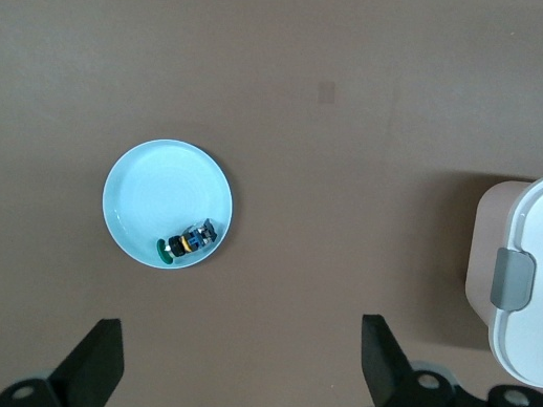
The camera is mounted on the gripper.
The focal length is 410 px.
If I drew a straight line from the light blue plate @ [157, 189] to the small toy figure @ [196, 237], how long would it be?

approximately 9.4 cm

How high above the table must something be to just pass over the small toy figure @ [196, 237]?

approximately 3.7 cm

